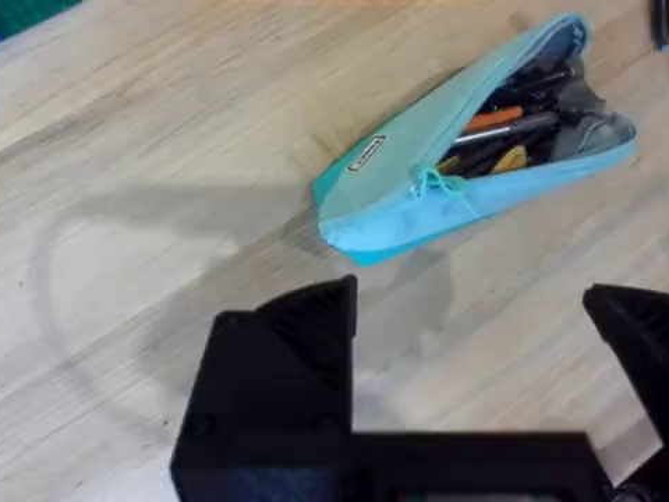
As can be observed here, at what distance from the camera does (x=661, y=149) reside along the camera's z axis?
1.481ft

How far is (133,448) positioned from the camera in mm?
362

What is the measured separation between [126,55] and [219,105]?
6.9 cm

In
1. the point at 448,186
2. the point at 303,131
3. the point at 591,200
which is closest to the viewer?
the point at 448,186

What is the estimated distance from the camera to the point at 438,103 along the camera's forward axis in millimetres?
334

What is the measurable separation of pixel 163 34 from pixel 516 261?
322 mm

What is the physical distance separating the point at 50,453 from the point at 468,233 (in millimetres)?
344

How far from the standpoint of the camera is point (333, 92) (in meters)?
0.388

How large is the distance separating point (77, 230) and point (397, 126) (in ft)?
0.757

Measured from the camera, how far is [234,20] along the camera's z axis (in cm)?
37.2

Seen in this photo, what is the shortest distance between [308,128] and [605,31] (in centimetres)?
28.1

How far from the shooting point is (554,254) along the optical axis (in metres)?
0.430

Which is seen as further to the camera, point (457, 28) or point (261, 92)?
point (457, 28)

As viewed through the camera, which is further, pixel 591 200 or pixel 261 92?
pixel 591 200

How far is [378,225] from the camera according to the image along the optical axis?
0.332 m

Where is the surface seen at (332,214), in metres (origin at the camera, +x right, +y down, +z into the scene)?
(-0.001, -0.025, 0.346)

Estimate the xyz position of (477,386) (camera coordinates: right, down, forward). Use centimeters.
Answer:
(11.9, 11.3, 41.7)

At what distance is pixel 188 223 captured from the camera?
368 millimetres

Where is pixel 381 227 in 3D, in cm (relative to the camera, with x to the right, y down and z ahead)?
(3.1, -1.5, 33.7)

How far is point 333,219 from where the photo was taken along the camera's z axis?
0.343 meters

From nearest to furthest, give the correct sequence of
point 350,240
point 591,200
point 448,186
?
point 448,186 < point 350,240 < point 591,200

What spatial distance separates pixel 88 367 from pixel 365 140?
0.252 metres
